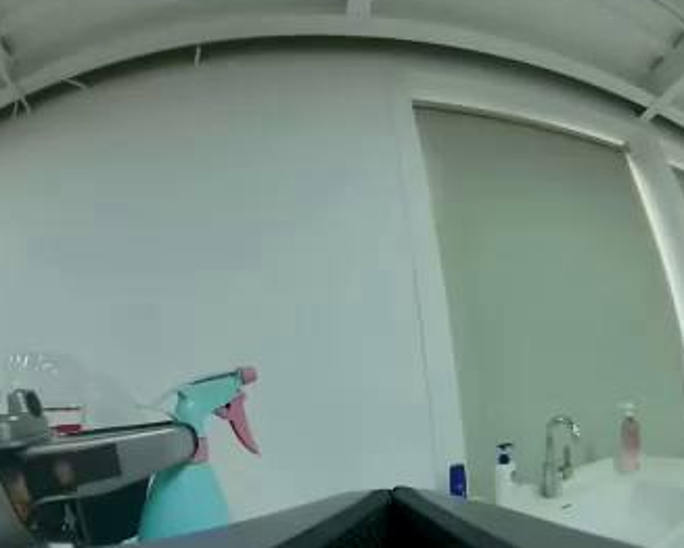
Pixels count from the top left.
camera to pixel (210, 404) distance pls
0.22 m.
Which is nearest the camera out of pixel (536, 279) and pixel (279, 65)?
Pixel (536, 279).
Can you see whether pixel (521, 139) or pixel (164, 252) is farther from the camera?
Pixel (521, 139).
